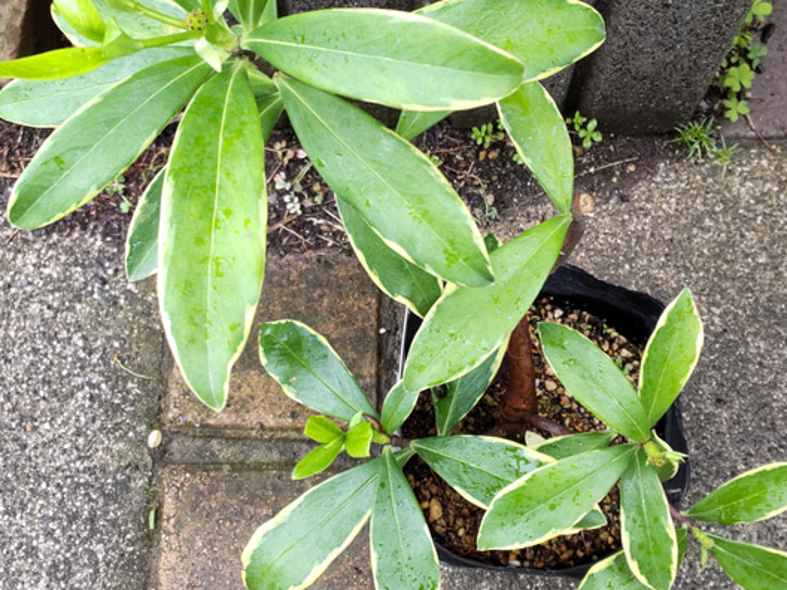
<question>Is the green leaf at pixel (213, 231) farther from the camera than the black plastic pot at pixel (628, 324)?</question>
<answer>No.</answer>
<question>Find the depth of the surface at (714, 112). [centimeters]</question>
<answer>59.0 cm.</answer>
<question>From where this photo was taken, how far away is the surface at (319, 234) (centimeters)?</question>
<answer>57.9 cm.</answer>
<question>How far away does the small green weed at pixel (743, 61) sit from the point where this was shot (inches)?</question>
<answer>23.3 in.</answer>
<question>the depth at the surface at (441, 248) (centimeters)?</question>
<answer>31.2 cm.</answer>
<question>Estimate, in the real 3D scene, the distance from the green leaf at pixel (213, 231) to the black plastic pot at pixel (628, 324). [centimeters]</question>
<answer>23.4 cm.</answer>
